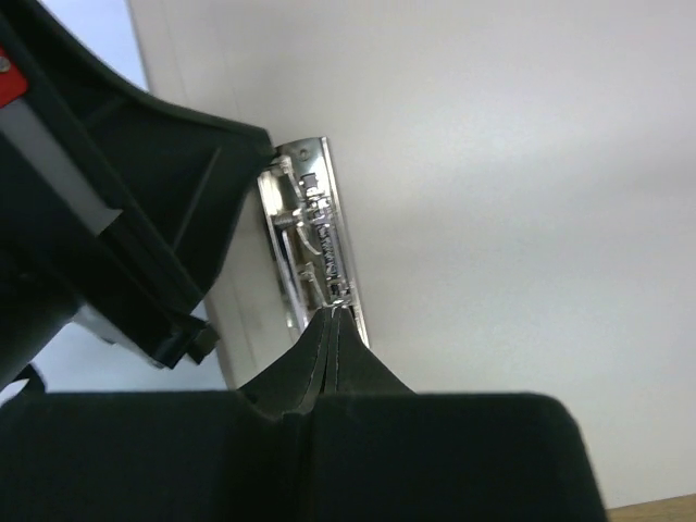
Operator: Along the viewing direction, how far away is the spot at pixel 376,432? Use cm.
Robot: 3.2 cm
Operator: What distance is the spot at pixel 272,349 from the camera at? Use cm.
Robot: 20.1 cm
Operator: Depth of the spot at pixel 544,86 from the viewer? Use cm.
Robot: 18.3 cm
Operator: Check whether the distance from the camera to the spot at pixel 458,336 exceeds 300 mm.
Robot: No
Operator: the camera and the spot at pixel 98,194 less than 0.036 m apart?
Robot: No
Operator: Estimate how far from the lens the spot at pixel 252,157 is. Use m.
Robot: 0.169 m
